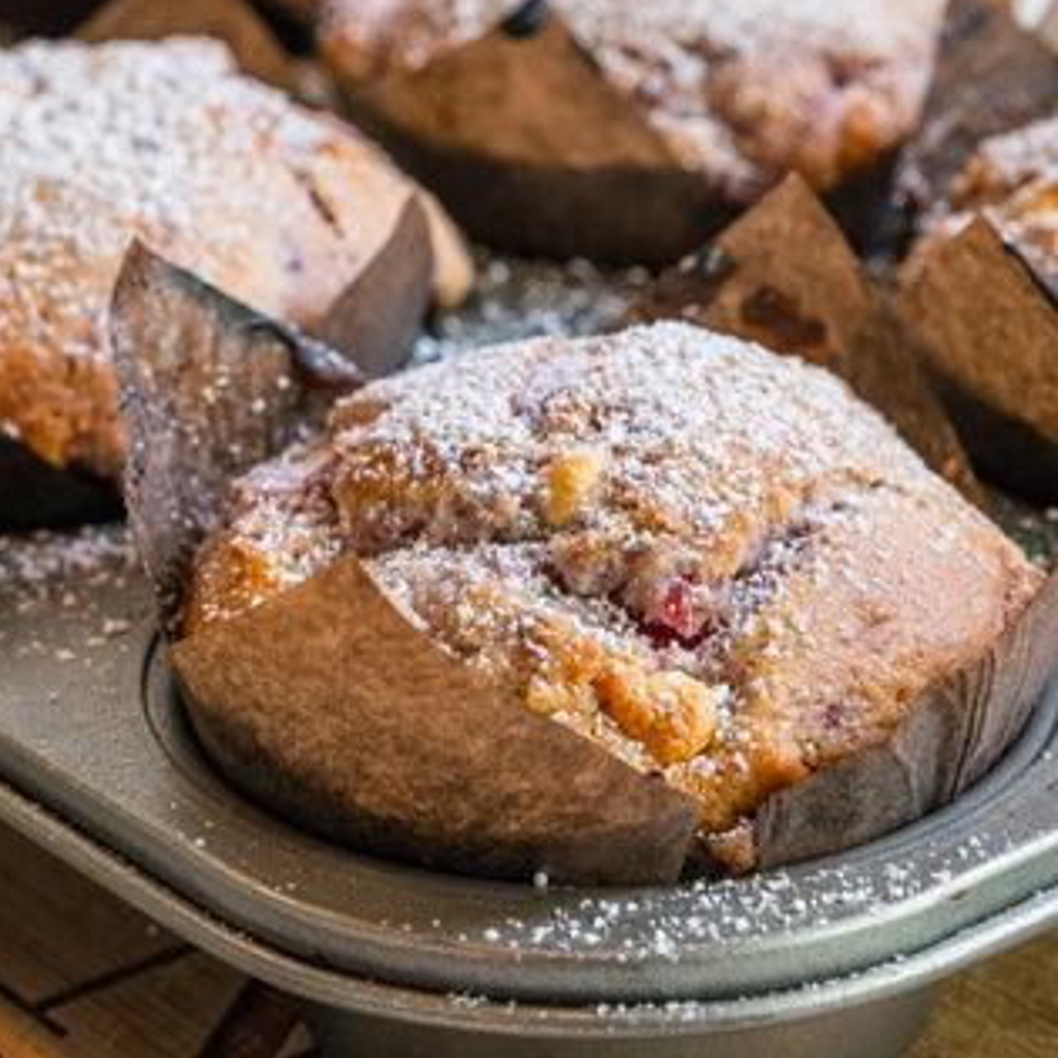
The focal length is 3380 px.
- Which of the muffin at <592, 586> and the pleated parchment wrapper at <555, 95> is at the greater distance from the camera?
- the pleated parchment wrapper
- Along its longest axis, how long is the muffin at <592, 586>?
- approximately 7.2cm
- The muffin at <592, 586> and the pleated parchment wrapper at <555, 95>: distance?
- approximately 9.9cm
